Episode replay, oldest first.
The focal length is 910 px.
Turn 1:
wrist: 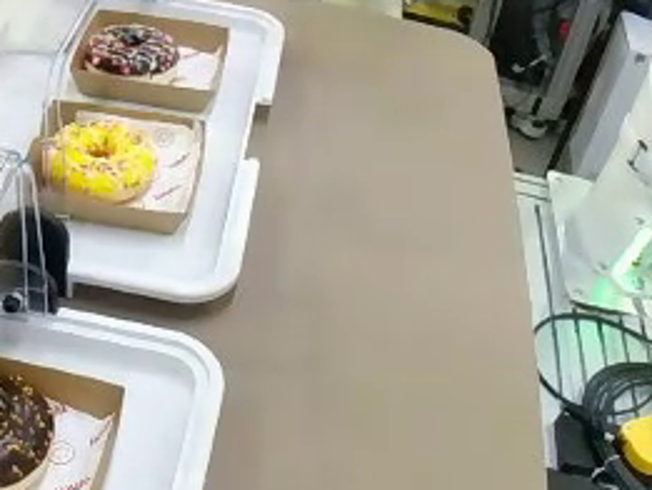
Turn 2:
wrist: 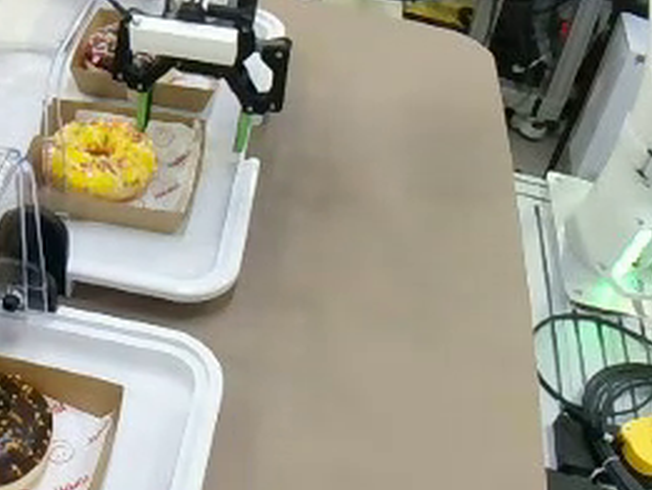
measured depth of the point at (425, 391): 67 cm
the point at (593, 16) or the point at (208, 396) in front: the point at (208, 396)
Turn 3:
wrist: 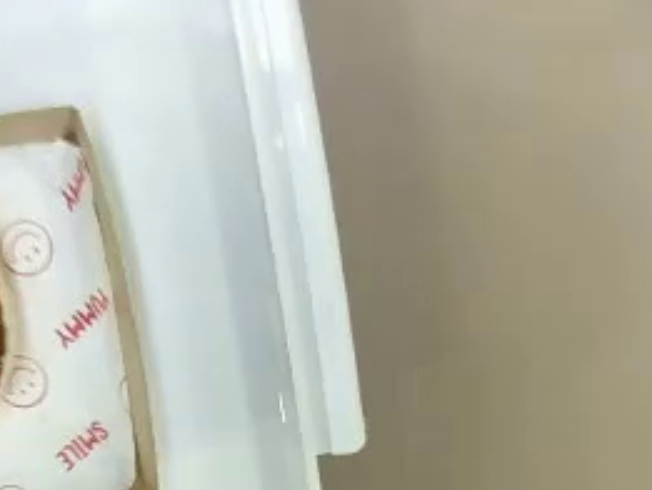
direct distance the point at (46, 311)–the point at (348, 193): 10 cm
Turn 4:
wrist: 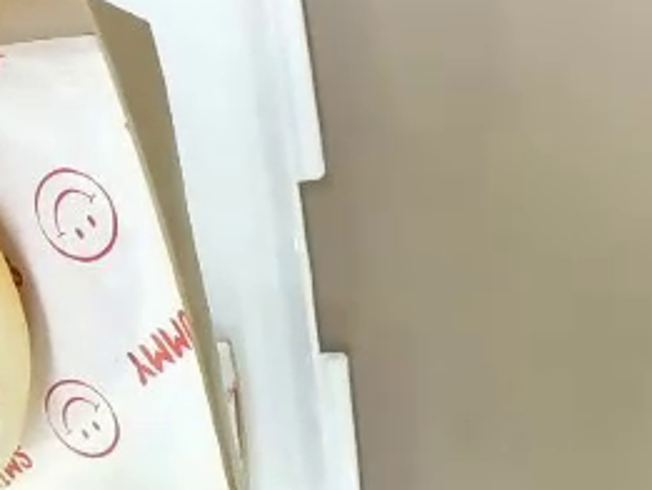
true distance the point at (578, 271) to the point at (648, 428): 11 cm
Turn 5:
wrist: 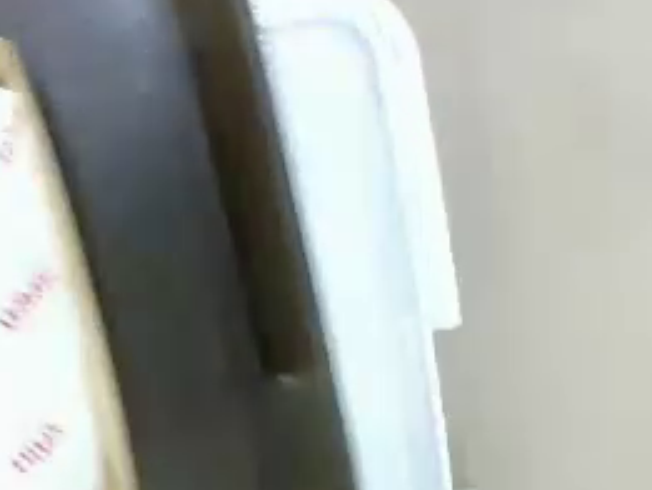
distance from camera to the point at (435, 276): 44 cm
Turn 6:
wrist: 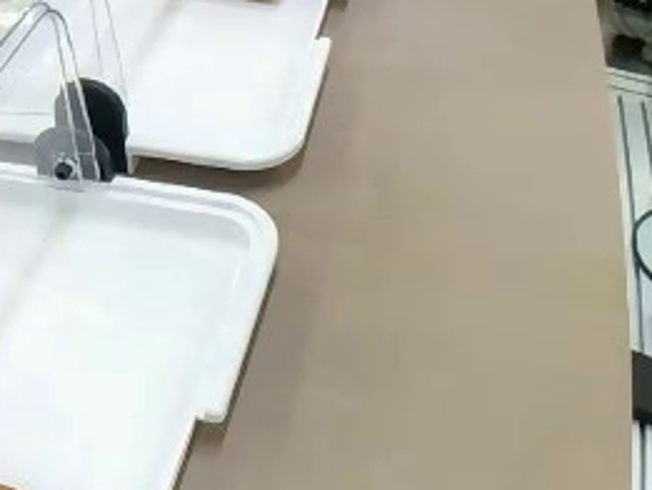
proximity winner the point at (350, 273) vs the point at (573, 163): the point at (350, 273)
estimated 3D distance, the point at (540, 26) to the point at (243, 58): 30 cm
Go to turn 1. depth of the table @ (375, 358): 69 cm
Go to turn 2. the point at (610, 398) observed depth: 90 cm
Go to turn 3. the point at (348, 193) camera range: 28 cm
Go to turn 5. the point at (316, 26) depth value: 42 cm
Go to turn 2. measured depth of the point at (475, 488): 62 cm
